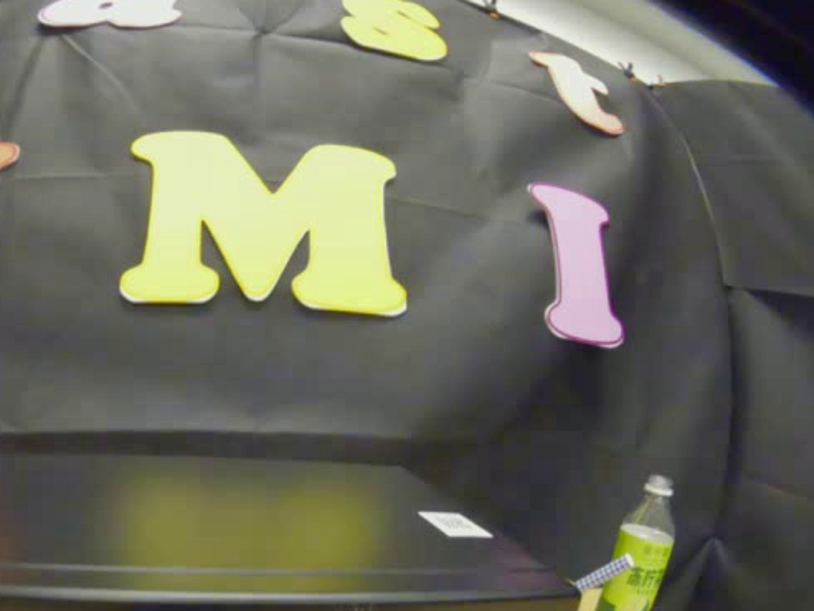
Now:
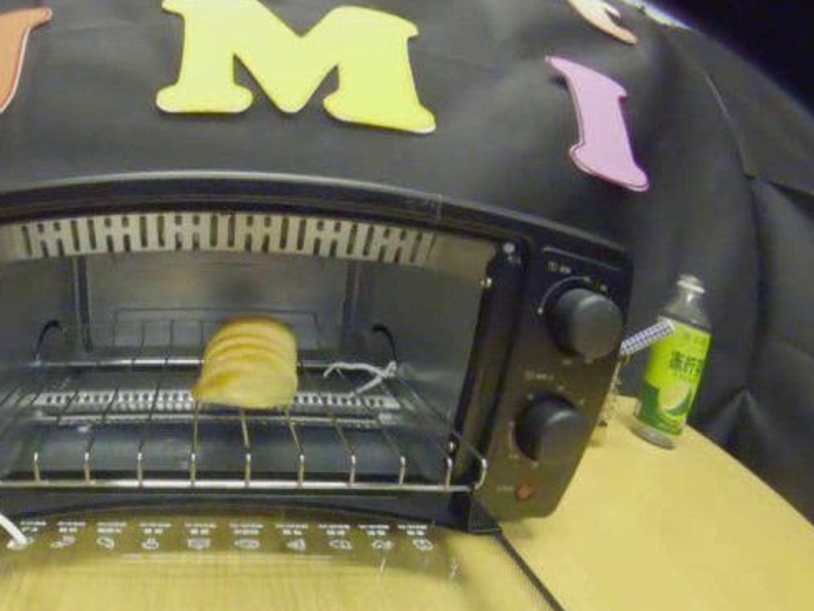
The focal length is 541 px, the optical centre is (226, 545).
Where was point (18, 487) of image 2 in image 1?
out of view
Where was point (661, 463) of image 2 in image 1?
out of view
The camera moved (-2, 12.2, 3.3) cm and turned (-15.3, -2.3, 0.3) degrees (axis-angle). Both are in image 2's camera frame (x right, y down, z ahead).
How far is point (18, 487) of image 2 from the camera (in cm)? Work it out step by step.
In image 1: out of view, so can't triangulate
Depth ≈ 25.6 cm
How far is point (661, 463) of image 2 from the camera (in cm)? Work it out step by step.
In image 1: out of view, so can't triangulate
Depth ≈ 37.0 cm
